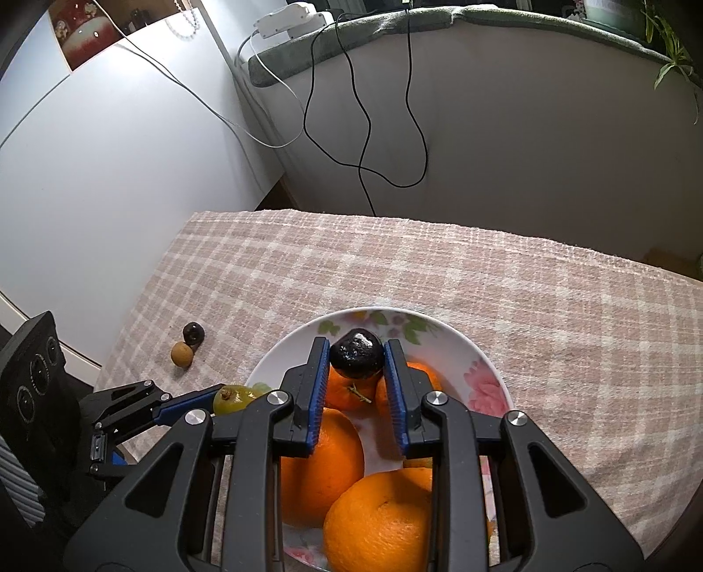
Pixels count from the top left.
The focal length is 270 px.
Which half of the photo could you skip when looking for the part of the flowered plate at (469, 378), right or left?
Answer: left
If the dark round fruit at (357, 352) and the green fruit at (233, 398) swapped places, on which side of the dark round fruit at (357, 352) would the green fruit at (233, 398) then be in the image, left or right?
Answer: right
Is the green fruit at (233, 398) closest to the left or right edge of the photo?
Answer: left
